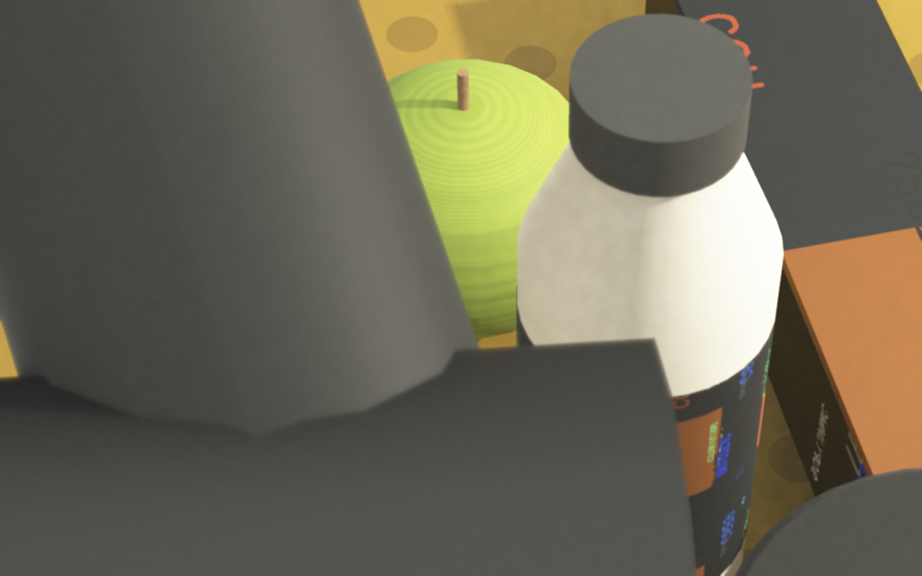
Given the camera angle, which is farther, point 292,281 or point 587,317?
point 587,317

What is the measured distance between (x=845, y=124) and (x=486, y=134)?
0.083 metres

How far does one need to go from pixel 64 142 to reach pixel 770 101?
295 millimetres

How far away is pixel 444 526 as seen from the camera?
23.3cm

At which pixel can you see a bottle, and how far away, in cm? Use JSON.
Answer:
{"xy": [665, 247], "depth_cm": 39.4}

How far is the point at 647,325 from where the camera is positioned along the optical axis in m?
0.401

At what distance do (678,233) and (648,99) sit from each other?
0.024 meters

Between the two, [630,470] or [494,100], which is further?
[494,100]

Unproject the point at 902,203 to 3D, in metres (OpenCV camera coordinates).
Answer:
(0.094, -0.018, 0.502)

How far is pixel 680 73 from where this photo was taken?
38.7cm

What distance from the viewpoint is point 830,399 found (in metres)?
0.474

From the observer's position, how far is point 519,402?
24.4cm

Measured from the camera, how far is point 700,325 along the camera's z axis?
0.402 metres

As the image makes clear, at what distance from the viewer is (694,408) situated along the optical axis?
1.372ft

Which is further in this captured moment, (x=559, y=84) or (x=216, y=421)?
(x=559, y=84)

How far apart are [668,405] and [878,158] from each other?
0.279 m

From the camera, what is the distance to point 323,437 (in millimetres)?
241

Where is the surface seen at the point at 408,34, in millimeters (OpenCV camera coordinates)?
(-13, -64, 593)
